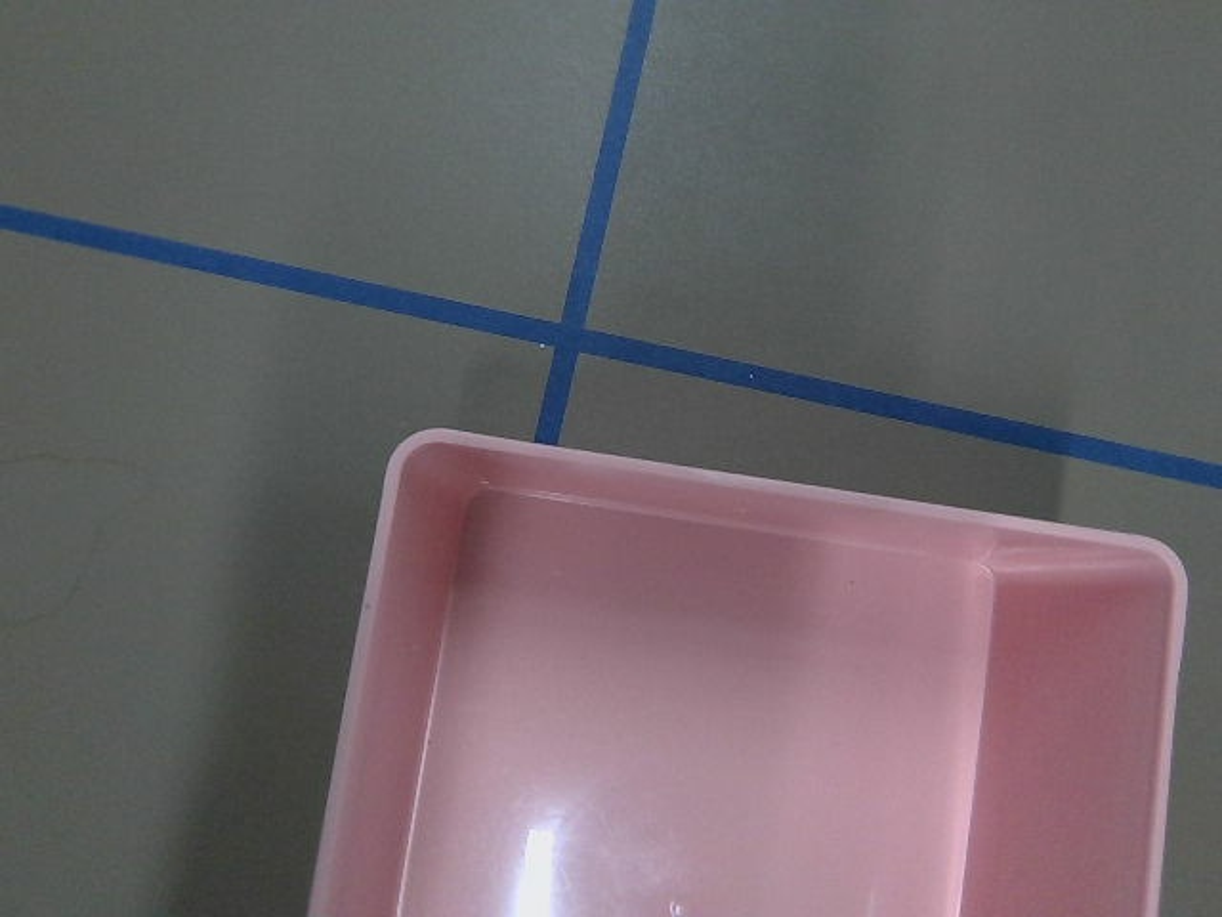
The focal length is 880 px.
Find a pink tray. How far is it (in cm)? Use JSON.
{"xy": [652, 688], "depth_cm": 35.3}
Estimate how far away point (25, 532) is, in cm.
35.8
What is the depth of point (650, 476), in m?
0.272
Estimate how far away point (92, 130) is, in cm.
37.4
